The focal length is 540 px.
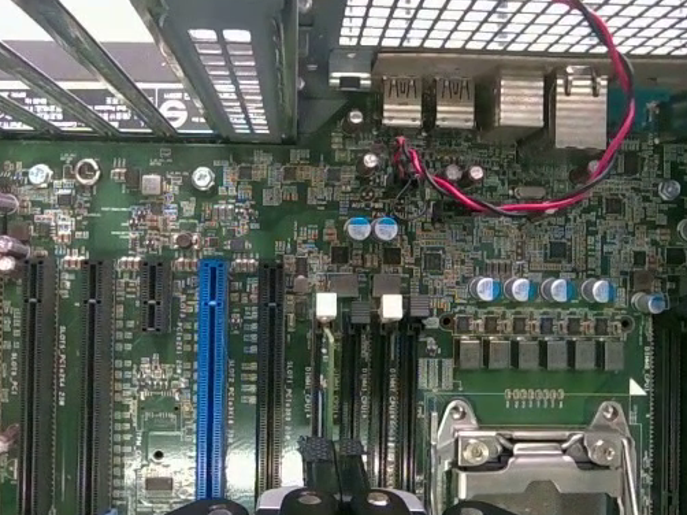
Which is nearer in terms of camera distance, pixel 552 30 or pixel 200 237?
pixel 552 30

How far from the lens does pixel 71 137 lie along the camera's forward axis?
18.5cm

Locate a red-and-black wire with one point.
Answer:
[624,77]

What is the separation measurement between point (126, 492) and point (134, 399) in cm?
3.3

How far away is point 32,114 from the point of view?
16.1 cm

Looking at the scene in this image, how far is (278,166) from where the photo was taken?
0.194 meters

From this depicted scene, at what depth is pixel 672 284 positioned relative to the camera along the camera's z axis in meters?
0.206

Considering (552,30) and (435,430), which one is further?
(435,430)

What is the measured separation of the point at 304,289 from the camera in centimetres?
19.4

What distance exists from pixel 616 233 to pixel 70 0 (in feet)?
0.628

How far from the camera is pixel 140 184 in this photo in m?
0.190

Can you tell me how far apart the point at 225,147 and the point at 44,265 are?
7.5 cm

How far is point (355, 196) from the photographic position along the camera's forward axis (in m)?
0.197

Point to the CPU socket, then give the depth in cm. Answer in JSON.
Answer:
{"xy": [538, 467], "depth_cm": 19.4}

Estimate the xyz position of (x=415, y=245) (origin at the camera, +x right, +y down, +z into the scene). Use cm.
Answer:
(2.6, -0.4, 19.8)

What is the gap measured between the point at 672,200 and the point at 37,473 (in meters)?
0.249

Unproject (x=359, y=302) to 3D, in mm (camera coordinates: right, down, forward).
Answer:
(5, 15, 177)

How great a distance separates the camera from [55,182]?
18.7cm
